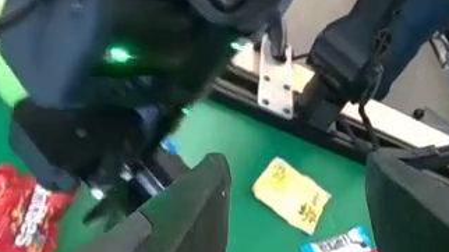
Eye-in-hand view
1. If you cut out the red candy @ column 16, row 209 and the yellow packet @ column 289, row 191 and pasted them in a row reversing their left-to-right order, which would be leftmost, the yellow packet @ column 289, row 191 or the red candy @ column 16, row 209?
the yellow packet
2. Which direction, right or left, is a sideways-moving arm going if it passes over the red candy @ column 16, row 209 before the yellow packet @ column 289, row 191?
right
